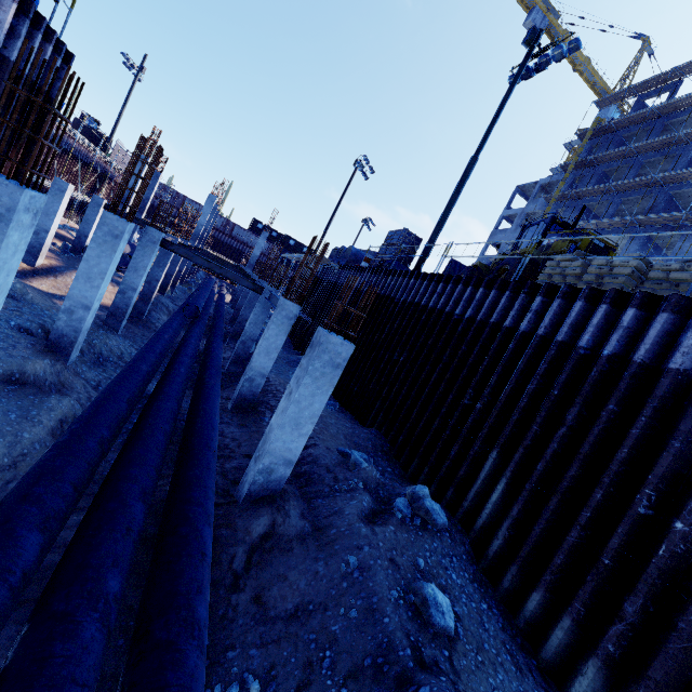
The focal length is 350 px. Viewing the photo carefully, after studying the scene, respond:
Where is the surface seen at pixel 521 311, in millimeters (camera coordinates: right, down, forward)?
(4269, -827, 8406)

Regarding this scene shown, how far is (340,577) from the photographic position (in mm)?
5215

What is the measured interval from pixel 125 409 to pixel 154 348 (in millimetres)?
3680

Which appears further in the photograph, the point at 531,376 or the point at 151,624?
the point at 531,376

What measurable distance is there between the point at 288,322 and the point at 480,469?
671 cm

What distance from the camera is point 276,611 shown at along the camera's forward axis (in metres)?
4.85

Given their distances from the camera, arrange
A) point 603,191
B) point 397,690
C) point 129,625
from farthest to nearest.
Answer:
point 603,191 > point 129,625 > point 397,690

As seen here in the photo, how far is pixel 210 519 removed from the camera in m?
4.72

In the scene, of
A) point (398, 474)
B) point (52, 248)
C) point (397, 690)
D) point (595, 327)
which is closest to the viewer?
point (397, 690)

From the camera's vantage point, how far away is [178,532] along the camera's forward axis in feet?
13.8

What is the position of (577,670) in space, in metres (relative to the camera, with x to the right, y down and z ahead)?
(3.30, 4.63, 4.93)

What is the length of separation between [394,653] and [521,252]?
12154 mm

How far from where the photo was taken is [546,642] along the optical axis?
5.32 m

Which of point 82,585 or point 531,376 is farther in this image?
point 531,376

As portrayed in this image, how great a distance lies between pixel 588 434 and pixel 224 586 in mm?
6352

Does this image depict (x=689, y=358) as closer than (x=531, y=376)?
Yes

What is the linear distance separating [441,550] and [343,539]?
77.2 inches

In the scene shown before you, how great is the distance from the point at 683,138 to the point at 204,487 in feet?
148

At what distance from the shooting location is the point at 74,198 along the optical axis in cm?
3088

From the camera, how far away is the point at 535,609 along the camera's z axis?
18.5 ft

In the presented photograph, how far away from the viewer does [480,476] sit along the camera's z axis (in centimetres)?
745

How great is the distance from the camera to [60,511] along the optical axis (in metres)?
3.80

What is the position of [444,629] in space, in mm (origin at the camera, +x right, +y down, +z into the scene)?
(1382, 3964, 4832)
